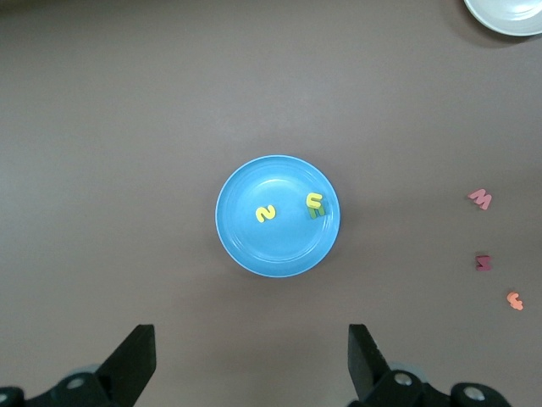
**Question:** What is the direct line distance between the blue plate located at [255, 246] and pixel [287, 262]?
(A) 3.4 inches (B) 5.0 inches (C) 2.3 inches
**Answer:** C

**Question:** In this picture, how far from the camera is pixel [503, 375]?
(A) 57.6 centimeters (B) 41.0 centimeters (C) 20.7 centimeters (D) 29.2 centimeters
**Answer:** A

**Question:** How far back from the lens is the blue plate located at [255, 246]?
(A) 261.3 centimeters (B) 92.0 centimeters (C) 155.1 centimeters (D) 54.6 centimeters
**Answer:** D

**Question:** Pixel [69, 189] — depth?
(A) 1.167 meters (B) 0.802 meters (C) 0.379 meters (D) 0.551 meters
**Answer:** D

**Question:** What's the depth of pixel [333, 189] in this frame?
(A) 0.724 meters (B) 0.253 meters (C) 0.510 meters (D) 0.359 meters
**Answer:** C

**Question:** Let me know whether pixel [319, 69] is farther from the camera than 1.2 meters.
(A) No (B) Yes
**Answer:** A

